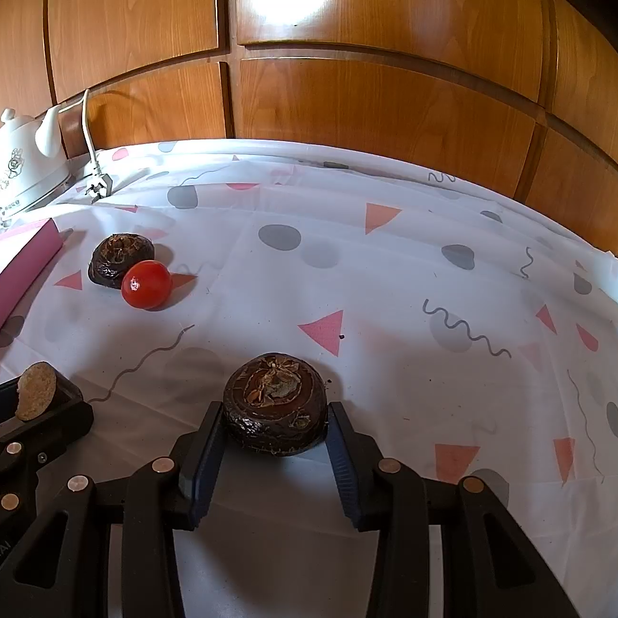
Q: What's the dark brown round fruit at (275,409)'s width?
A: about 4.0 centimeters
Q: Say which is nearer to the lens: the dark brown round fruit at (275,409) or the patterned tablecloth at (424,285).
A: the dark brown round fruit
